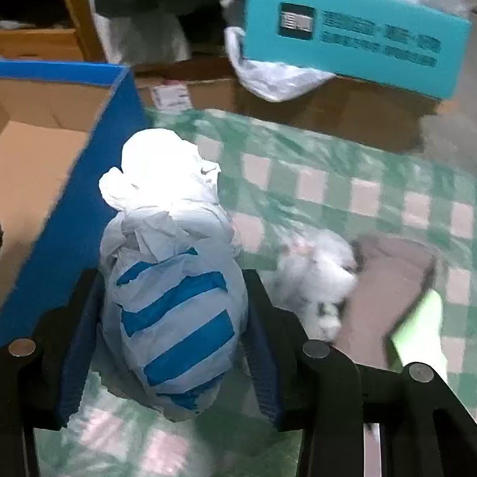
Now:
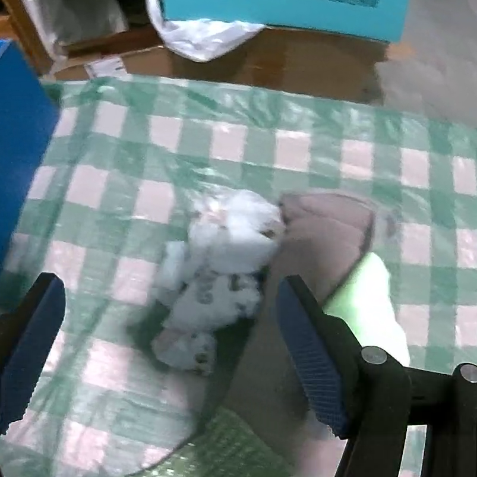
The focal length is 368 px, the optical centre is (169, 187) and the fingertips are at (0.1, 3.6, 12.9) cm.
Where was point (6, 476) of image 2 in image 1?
out of view
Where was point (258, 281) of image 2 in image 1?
[338, 309]
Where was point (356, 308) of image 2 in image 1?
[414, 337]
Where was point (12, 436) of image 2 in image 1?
[95, 442]
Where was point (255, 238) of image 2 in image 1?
[338, 272]
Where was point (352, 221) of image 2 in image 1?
[417, 264]
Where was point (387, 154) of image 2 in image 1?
[440, 206]
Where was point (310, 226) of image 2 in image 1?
[384, 266]
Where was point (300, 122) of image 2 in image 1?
[372, 172]
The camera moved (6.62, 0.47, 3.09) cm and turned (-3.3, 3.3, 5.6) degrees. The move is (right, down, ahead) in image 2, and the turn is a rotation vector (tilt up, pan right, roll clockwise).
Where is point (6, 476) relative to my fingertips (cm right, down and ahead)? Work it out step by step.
Same point in image 1: out of view, so can't triangulate
Depth ~ 19.7 cm
Right of the camera ~ -12.5 cm
Down from the camera ~ 22.3 cm
From the fingertips = (right, down, depth) - fingertips = (-12.5, 22.3, 19.7) - (0.1, 3.6, 12.9) = (-12.6, 18.7, 6.8) cm
Is that point where the fingertips would close? no
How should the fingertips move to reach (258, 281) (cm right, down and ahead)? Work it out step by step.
Same point in image 1: (338, 309)
Lens distortion: too large to triangulate
Depth ~ 23.8 cm
Right of the camera ~ 6.1 cm
Down from the camera ~ 6.3 cm
From the fingertips = (right, down, depth) - fingertips = (6.1, 6.3, 23.8) - (0.1, 3.6, 12.9) = (6.0, 2.7, 10.9) cm
Is that point where the fingertips would close? no
